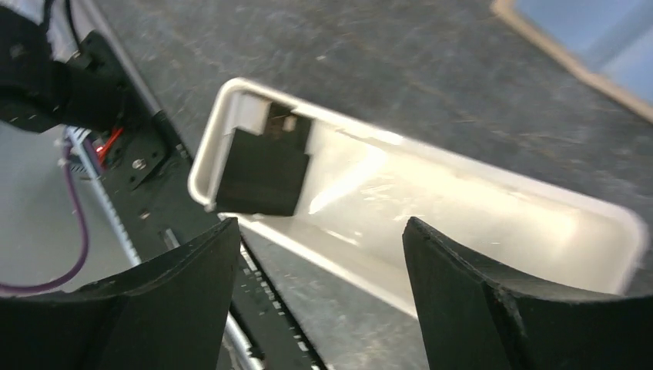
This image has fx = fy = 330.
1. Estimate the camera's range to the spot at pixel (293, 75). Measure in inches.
11.8
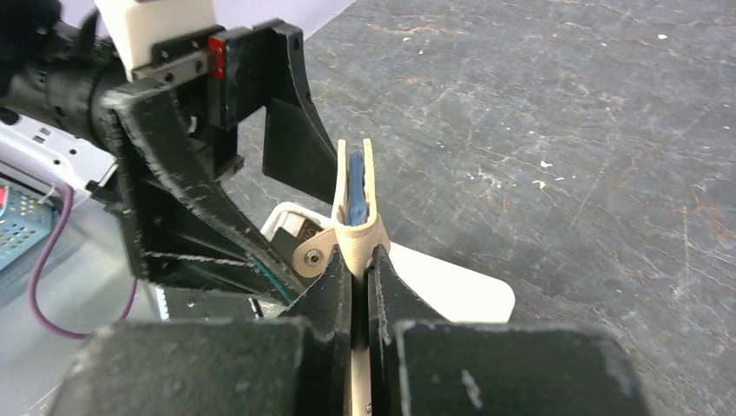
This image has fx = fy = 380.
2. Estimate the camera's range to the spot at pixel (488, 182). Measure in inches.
16.1
